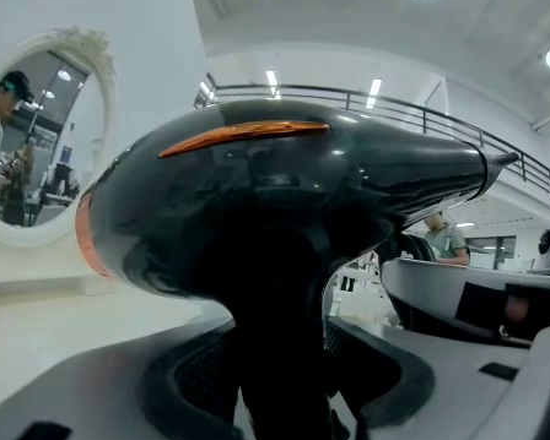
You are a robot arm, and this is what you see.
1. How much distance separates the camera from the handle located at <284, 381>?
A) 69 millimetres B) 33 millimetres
A)
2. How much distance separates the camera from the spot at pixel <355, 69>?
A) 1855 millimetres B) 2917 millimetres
B)
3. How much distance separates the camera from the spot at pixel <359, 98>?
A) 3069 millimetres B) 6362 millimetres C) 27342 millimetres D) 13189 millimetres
A)
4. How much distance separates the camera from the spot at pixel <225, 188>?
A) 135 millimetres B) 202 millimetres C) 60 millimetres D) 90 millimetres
C)
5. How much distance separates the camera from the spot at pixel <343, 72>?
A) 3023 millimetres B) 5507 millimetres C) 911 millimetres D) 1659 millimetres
A)
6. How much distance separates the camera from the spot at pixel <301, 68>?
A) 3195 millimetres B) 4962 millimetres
A)
